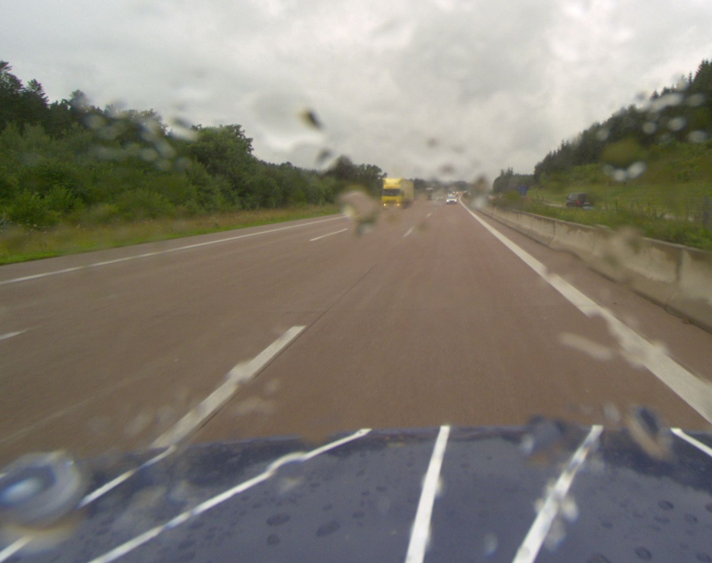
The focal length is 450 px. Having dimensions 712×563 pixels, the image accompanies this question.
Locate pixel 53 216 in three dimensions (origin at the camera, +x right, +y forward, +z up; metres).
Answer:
(-18.84, 33.29, 4.58)

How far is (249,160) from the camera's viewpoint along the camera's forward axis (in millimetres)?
69829

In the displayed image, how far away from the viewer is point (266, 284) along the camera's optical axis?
31.9 feet

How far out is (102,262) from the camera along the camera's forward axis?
15.0 m

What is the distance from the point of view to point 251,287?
31.2 ft

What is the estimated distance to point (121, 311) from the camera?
824 centimetres

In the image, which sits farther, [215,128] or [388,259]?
[215,128]

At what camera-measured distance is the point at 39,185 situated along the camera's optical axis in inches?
1488

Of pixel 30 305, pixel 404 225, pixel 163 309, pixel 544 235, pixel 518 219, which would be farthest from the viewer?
pixel 404 225

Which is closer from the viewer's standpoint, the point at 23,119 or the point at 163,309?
the point at 163,309

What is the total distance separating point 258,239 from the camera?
20.6 metres

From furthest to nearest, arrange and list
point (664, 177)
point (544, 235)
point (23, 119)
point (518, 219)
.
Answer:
point (23, 119) → point (664, 177) → point (518, 219) → point (544, 235)

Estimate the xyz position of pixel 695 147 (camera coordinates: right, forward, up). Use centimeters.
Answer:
(5535, 6190, 2099)

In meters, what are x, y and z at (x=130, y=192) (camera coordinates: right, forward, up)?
(-17.65, 40.31, 7.63)

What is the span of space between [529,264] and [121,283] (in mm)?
8942

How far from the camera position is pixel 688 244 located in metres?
5.75

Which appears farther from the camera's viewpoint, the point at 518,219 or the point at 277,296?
the point at 518,219

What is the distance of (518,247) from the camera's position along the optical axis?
13339 millimetres

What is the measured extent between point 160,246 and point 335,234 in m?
6.82

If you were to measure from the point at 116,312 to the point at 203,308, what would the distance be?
4.37 feet

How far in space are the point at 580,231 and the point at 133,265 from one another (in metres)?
11.9

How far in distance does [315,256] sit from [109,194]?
112 feet

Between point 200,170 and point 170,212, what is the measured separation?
11.6 metres
